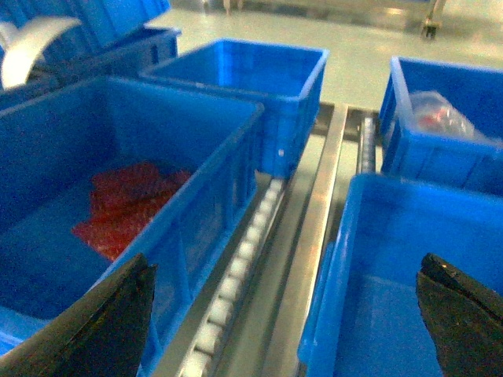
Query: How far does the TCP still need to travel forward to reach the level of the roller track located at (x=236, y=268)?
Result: Approx. 25.9 cm
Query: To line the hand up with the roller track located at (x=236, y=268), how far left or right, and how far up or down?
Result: Left by 3.9 cm, down by 24.7 cm
